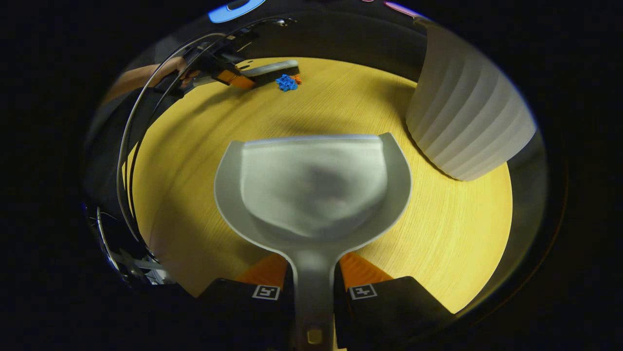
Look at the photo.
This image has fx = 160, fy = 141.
What is the distance between the grey dustpan near column 314, row 187 and the spot at column 288, row 201, measured point to point (m)? Tell me briefly.
Around 0.03 m.
how far away is the broom near column 270, row 68 from the camera in this shot
Use m. Tell me briefly.
The depth is 0.26 m.
Does the spot at column 424, row 243 fall at a range of less than 0.05 m from the camera? (Y/N)
N
What distance is the grey dustpan near column 314, row 187 from the camera at (m)? Tell me briefly.
Approximately 0.16 m.
does the spot at column 324, row 231 exceed 0.2 m in distance from the camera
(Y/N)
N
Does the camera see the spot at column 288, row 201 from a shorter distance than the spot at column 343, row 261? (Y/N)
N
Give the 3D distance separating the broom near column 270, row 68 and the spot at column 201, row 241. Use m. Tell me briefly.
Close to 0.39 m.
